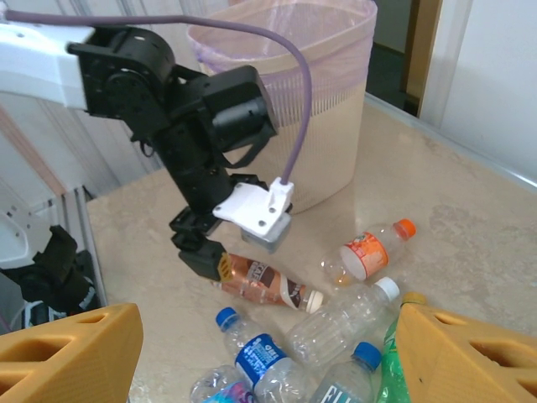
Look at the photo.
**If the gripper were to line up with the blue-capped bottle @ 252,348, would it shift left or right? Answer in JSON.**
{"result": "left"}

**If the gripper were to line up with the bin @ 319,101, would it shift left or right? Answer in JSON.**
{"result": "right"}

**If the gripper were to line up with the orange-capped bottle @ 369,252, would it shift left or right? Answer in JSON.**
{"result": "right"}

